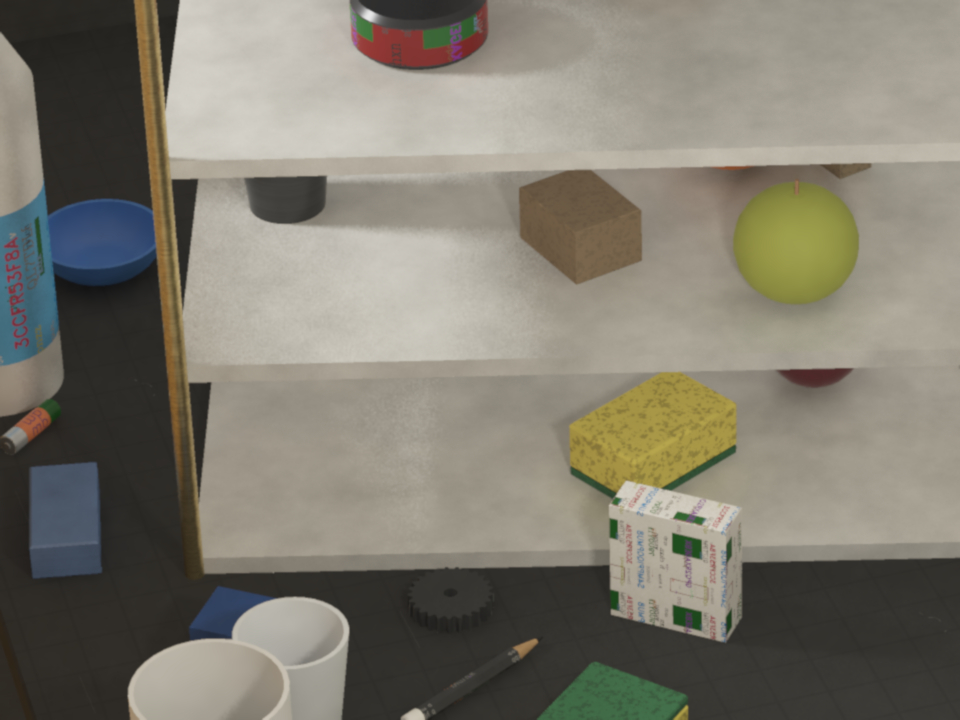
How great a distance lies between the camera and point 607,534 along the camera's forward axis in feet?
8.888

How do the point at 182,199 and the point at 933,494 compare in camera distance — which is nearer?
the point at 933,494

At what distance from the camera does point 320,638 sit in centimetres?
254.6

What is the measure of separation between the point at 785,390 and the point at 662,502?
25.0cm

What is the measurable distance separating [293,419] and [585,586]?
0.257 metres

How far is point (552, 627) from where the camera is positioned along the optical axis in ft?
8.700

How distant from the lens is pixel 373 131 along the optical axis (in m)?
2.557

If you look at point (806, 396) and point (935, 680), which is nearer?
point (935, 680)

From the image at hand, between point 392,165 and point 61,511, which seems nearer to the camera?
point 392,165

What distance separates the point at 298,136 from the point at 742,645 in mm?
417

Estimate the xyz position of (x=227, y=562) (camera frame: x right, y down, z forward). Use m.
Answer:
(-0.160, 0.128, 2.704)

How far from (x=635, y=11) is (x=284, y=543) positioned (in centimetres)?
40.3

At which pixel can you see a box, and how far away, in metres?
(580, 224), 2.665 metres

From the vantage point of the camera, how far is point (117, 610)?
2.680 metres

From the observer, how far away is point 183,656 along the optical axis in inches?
97.26

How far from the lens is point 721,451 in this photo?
9.071 ft

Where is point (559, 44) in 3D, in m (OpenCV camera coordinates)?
(0.049, -0.194, 2.636)

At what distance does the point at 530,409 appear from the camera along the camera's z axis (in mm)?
2826
